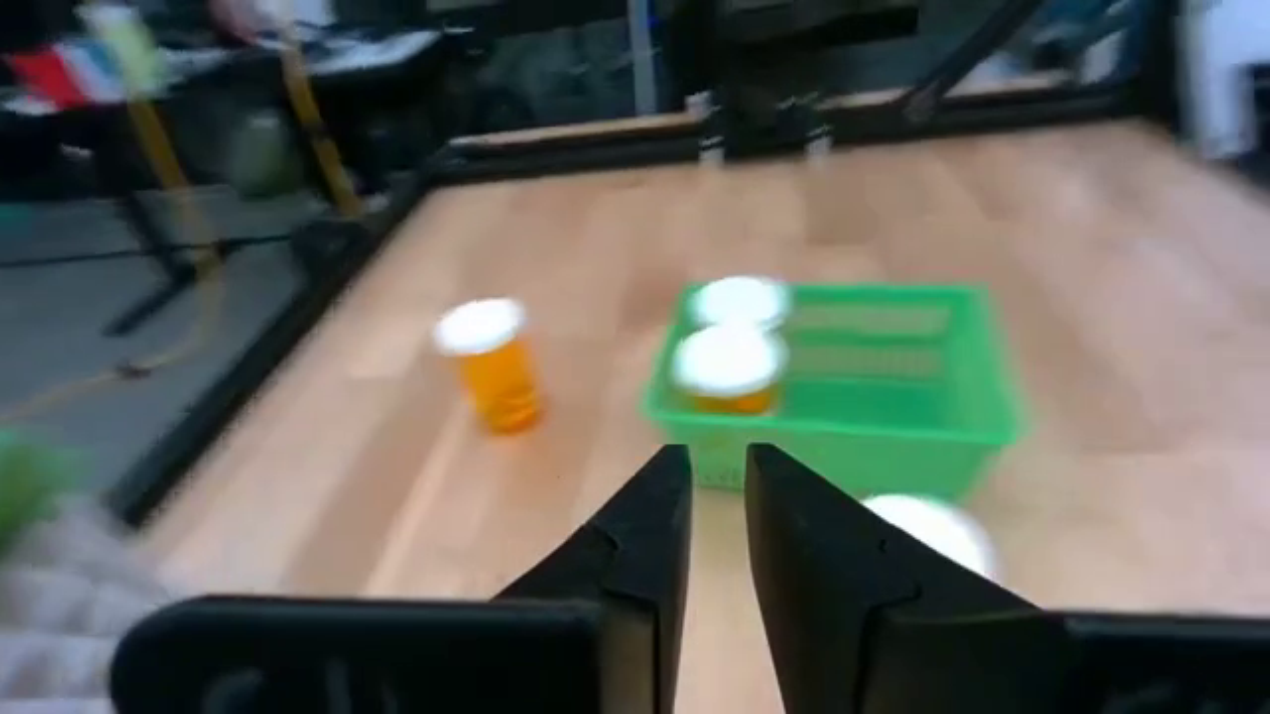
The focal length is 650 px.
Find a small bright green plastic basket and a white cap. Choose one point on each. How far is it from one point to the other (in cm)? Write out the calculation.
Small bright green plastic basket: pixel (884, 393), depth ≈ 35.0 cm
White cap: pixel (483, 324), depth ≈ 34.2 cm
Difference in the image plane ≈ 22.0 cm
Depth difference = 35.0 − 34.2 = 0.8 cm
Total distance = √(difference in the image plane² + depth difference²) = √(22.0² + 0.8²) = 22.0 cm
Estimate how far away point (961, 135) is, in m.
0.64
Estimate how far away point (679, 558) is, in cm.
7.7
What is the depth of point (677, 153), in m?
0.67
